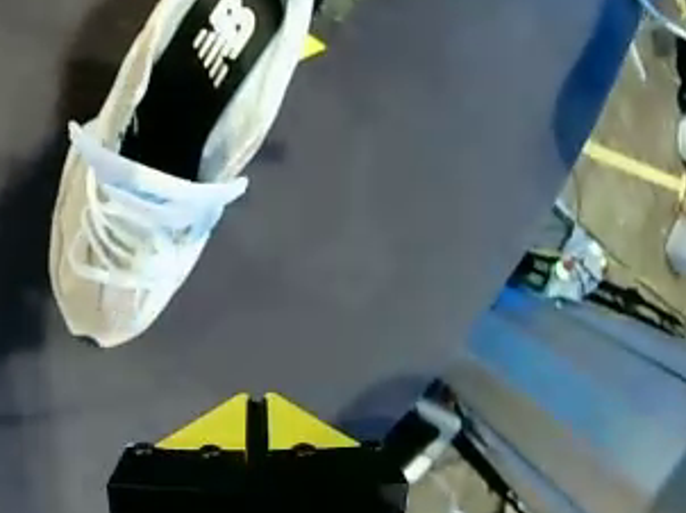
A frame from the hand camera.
What distance is point x=412, y=332 from the camera at?
The camera sees point x=412, y=332 at a depth of 45.0 cm.
Q: distance between the black insole seen at x=221, y=62 and point x=403, y=205?
Between the black insole seen at x=221, y=62 and point x=403, y=205, the distance is 19.5 cm.
What's the range from the camera to the black insole seen at x=221, y=62?
Looking through the camera, the black insole seen at x=221, y=62 is about 28.4 cm away.
Depth to point x=439, y=137, please.
In this image, the depth of point x=439, y=137 is roughly 40.3 cm.
